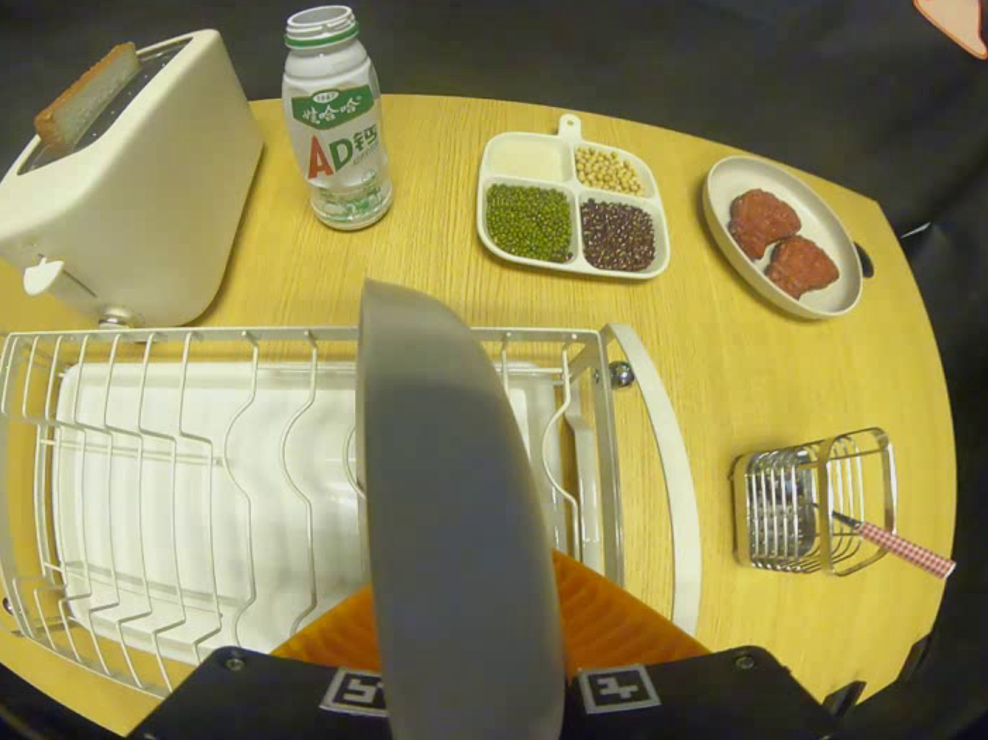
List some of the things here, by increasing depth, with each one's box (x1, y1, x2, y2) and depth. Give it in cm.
- white plastic bottle: [280, 6, 393, 230]; 19.0 cm
- white divided plate: [476, 114, 669, 279]; 35.5 cm
- white divided plate: [702, 156, 863, 320]; 39.1 cm

